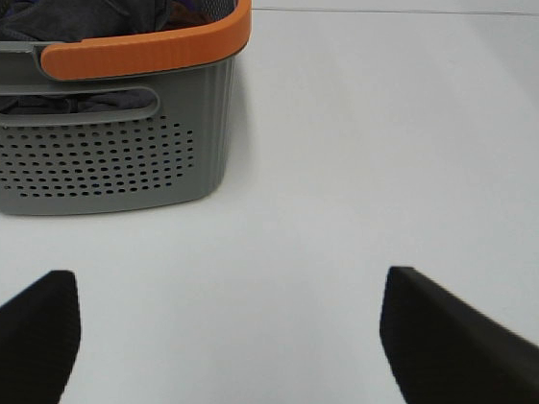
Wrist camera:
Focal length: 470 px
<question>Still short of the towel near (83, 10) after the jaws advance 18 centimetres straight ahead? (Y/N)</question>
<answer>Y</answer>
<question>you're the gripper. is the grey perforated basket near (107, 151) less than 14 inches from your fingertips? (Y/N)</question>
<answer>Y</answer>
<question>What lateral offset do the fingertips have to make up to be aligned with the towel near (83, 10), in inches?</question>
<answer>Something like 5.5 inches to the left.</answer>
